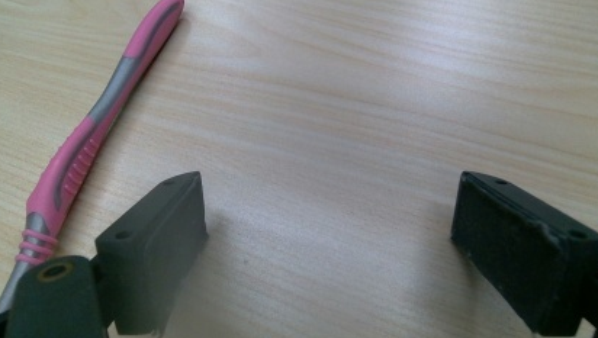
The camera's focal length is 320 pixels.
### Pixel 497,232 and the toothbrush at 87,150: distance? Use mm.
129

### What is the distance between the camera and the toothbrush at 87,150? Use mm.
112

### is pixel 147,241 closer than 40 millimetres to the camera
no

### What depth would a depth sensor at the camera report for pixel 344,286? Use mm.
97

### Does pixel 34,260 fall at a range of less than 75 millimetres from the camera?
no

### Can you tell me whether pixel 132,196 or pixel 497,232 is closer to the camera?
pixel 497,232

### distance pixel 344,286 and pixel 132,196
Use mm.
79

### need distance pixel 147,241 to pixel 270,182
Use mm.
56

